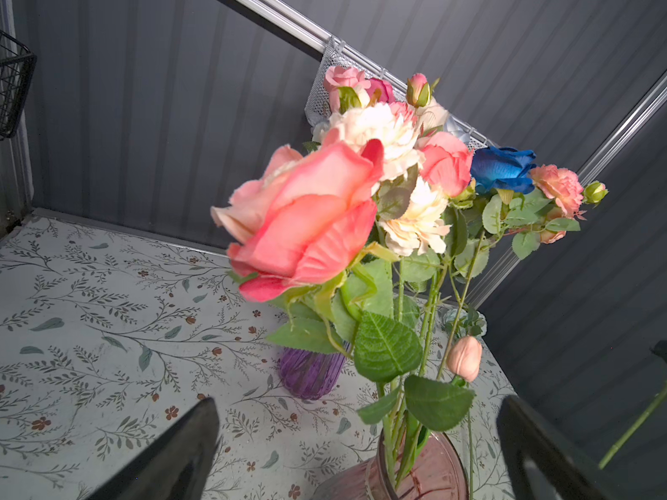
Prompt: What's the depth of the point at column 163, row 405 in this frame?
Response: Looks like 416 mm.

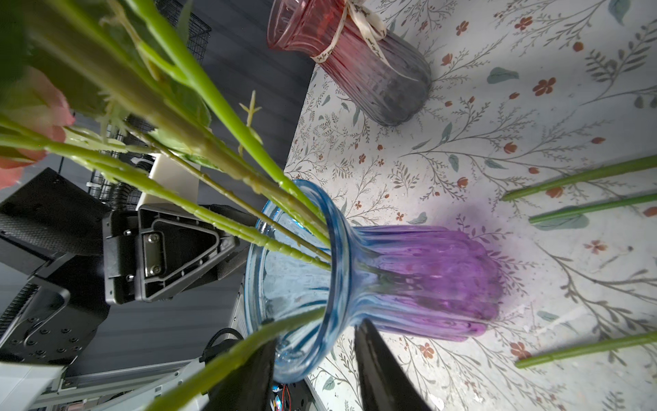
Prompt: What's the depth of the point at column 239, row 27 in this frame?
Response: Looks like 570 mm.

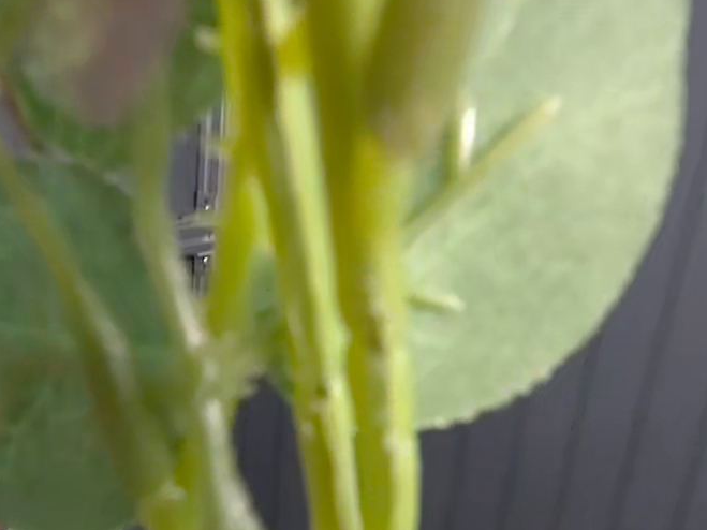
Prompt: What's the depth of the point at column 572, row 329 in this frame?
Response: Looks like 92 mm.

